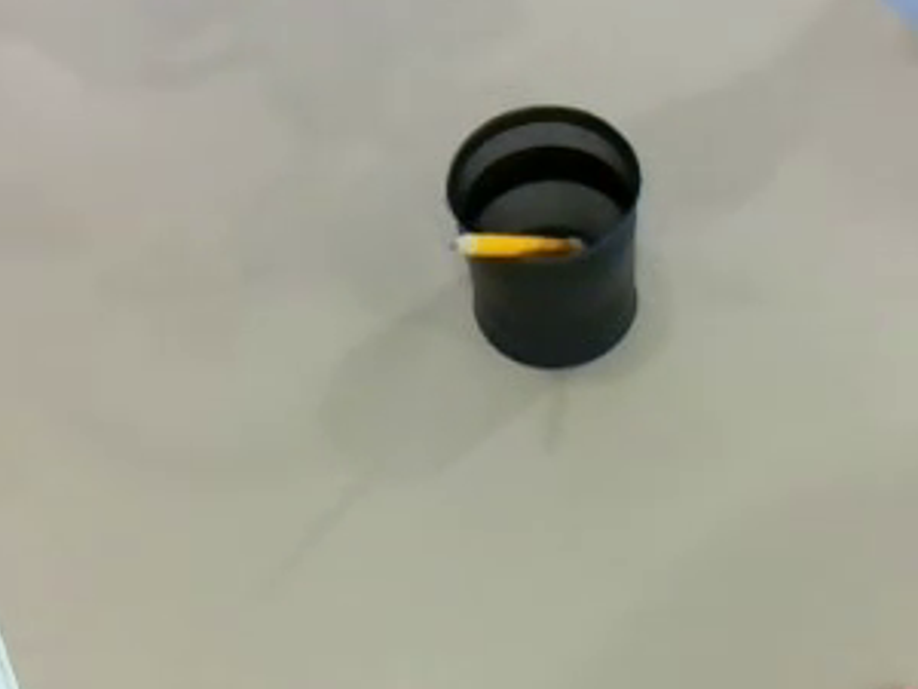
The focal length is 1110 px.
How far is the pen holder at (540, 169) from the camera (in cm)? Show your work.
Actual span ≈ 12.1 cm
Edge pixels: (544, 108), (544, 365)
Span in the image = 365 - 108 = 257 px
Distance = focal length × actual span / span in the image = 1110 × 12.1 / 257 = 52.3 cm
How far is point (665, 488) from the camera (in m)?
0.51
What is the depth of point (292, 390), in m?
0.55
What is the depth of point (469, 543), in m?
0.51
